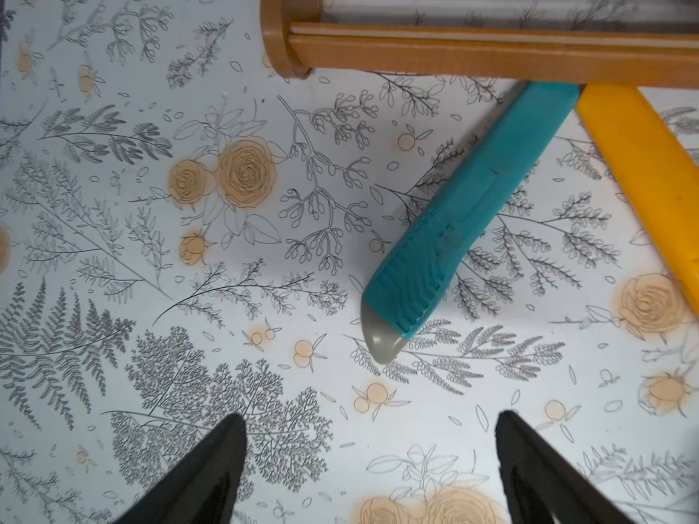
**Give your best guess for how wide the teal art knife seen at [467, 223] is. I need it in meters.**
0.03 m

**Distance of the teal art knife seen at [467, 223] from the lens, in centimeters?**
14 cm

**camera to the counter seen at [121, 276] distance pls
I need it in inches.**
8 in

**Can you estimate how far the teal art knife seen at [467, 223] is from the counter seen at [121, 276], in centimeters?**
22 cm

